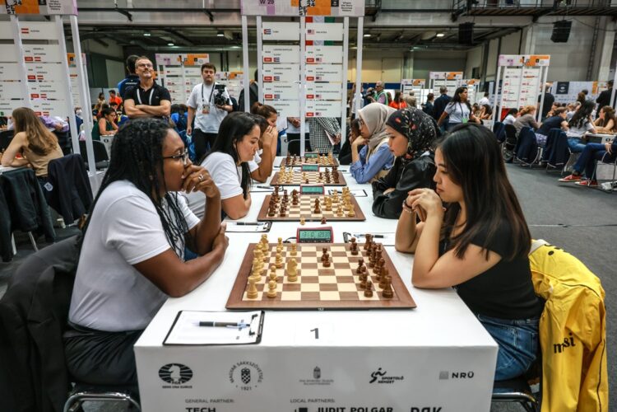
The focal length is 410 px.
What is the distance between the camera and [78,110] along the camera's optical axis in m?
8.74

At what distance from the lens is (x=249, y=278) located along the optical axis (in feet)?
4.56

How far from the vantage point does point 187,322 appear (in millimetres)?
1183

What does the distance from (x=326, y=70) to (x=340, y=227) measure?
12.4ft

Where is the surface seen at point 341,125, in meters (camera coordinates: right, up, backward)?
(0.46, 1.10, -5.64)

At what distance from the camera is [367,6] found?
38.3ft

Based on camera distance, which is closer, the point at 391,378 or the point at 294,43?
the point at 391,378

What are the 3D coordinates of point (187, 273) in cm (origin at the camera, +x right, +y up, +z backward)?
(-39, -22, -135)

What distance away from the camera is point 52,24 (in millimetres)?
4840

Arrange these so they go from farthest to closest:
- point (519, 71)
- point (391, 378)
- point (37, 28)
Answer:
point (519, 71)
point (37, 28)
point (391, 378)

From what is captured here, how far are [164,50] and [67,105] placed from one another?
14.9 metres

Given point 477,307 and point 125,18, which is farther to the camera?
point 125,18

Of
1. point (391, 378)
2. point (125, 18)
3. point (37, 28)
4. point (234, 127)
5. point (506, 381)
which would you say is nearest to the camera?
point (391, 378)

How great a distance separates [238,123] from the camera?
2525mm

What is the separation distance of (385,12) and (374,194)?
11.2m

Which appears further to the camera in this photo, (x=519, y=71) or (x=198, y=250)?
(x=519, y=71)

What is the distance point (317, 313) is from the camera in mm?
1243

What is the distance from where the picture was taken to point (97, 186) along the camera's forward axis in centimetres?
507

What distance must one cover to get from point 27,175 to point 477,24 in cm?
1249

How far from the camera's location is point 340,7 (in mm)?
5137

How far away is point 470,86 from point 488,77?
2876 mm

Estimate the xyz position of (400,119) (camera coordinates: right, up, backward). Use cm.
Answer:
(53, 50, -238)

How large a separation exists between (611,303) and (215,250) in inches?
110
